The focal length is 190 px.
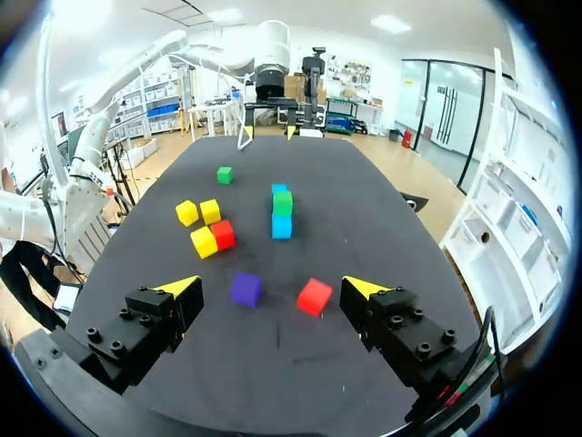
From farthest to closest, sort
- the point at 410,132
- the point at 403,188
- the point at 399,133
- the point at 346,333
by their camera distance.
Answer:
the point at 399,133
the point at 410,132
the point at 403,188
the point at 346,333

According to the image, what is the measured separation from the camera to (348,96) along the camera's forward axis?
3650 mm

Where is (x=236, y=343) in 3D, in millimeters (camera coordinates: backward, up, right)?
(-175, -147, -47)

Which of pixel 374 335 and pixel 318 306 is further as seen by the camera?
pixel 318 306

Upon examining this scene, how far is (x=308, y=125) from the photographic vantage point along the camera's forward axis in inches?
99.09

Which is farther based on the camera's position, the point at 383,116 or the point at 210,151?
the point at 383,116

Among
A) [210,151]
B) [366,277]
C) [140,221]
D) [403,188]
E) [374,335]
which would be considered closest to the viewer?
[374,335]

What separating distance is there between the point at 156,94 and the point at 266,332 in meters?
5.275

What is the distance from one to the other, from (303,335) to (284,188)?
26.9cm

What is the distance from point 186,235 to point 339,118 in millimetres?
4132

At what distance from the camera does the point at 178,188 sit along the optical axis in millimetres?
434

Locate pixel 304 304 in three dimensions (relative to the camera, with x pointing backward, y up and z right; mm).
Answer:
(-206, -108, 29)

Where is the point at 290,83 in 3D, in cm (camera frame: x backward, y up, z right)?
(-319.1, 255.2, 22.6)

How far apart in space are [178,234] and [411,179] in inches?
114.16

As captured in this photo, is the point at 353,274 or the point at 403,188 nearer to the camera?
the point at 353,274

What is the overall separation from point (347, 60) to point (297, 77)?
140.5 centimetres

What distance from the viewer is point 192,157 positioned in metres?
0.595

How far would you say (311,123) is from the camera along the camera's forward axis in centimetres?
249.0

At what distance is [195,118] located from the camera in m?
3.587

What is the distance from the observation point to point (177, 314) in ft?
0.239

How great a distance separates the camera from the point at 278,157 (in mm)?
579

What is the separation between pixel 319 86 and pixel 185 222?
3.633m

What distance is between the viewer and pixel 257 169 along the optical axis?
0.510 m
